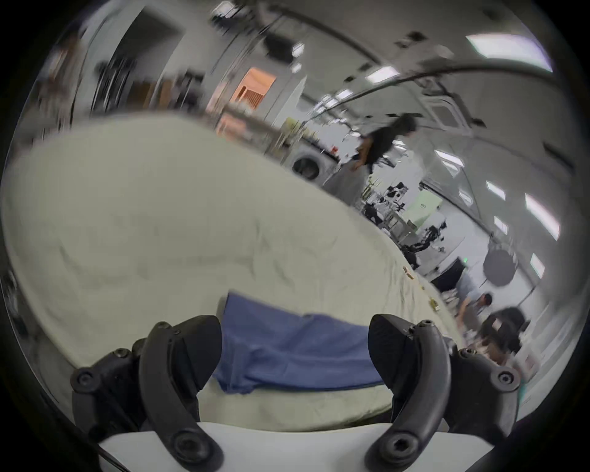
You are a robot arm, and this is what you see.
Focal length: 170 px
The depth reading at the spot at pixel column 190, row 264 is 9.3 inches.
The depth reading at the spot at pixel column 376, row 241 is 39.8 inches.
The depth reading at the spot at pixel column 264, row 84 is 191.6 inches.
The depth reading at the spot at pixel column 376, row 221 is 199.2 inches.
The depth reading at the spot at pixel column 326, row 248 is 21.0 inches.
